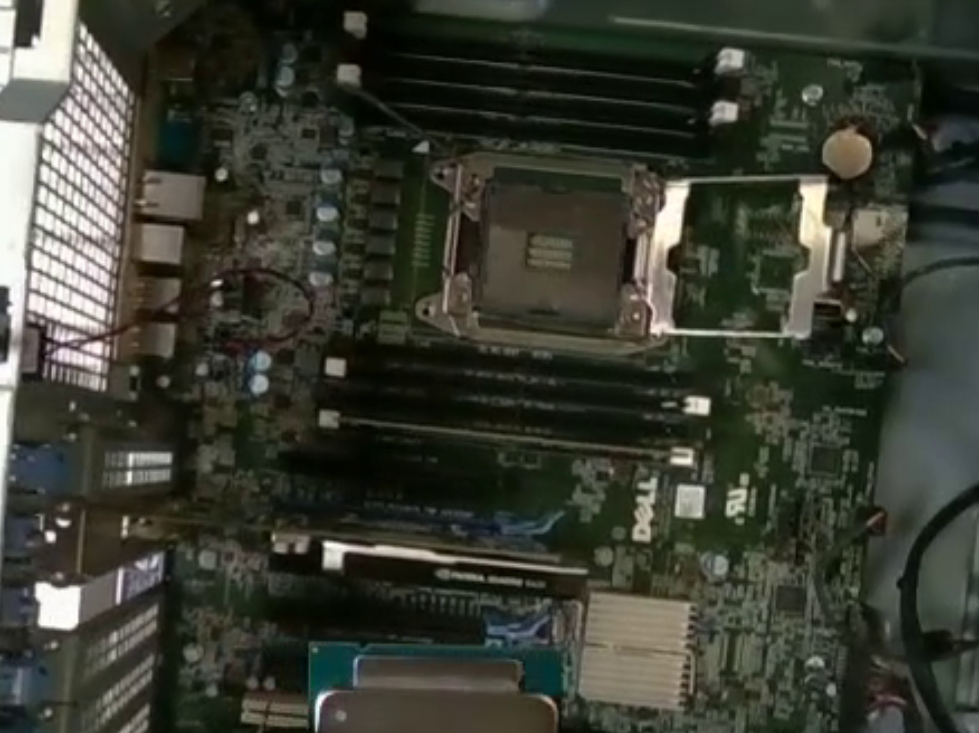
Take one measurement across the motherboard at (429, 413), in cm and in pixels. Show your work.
Physical size ≈ 29.0 cm
Opposite edges: (171, 401), (877, 436)
Size in pixels = √((877 - 171)² + (436 - 401)²) = 707 px
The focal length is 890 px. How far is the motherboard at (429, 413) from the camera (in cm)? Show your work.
Distance = focal length × physical size / size in pixels = 890 × 29.0 / 707 = 36.5 cm
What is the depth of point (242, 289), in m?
0.357
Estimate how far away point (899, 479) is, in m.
0.374
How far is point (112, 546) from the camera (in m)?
0.289
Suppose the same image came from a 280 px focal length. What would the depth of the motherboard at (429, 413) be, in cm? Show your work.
Distance = focal length × physical size / size in pixels = 280 × 29.0 / 707 = 11.5 cm
